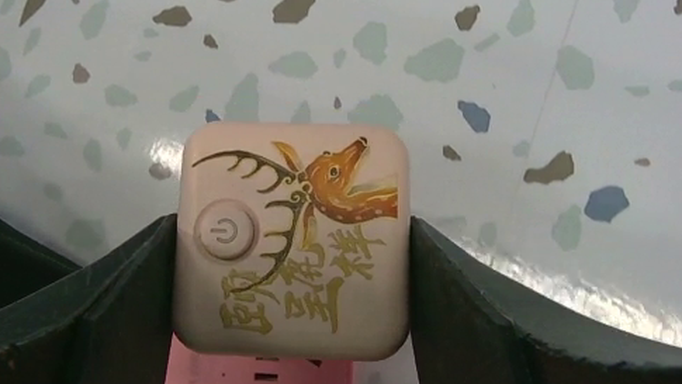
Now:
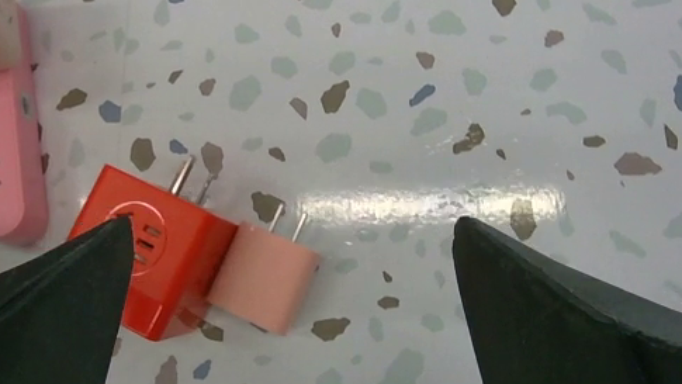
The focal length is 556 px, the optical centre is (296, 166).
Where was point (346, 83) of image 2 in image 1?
out of view
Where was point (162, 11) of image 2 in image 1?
[568, 228]
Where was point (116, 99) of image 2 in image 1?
hidden
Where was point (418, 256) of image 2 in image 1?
out of view
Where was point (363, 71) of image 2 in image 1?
out of view
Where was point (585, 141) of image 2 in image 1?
out of view
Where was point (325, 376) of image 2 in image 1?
out of view
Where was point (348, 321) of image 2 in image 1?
out of view
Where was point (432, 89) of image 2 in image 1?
out of view
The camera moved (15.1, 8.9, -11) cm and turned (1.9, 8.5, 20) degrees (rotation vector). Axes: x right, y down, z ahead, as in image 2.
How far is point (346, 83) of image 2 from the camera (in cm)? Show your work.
Match in image 1: out of view, so can't triangulate
Estimated depth ≈ 30.0 cm
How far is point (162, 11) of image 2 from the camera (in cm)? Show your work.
Match in image 1: (568, 228)
Lens distortion: small
Without the rotation = (568, 228) rotated by (-1.9, -8.5, -20) degrees = (481, 165)
Disparity in x = 481 - 162 = 319 px
Pixels from centre = 481 - 296 = 185 px
Depth = (focal length * move right - pixels from centre * move ahead) / disparity = (556 * 15.1 - 185 * (-11)) / 319 = (8395.6 - (-2035)) / 319 = 10430.6 / 319 = 32.7 cm
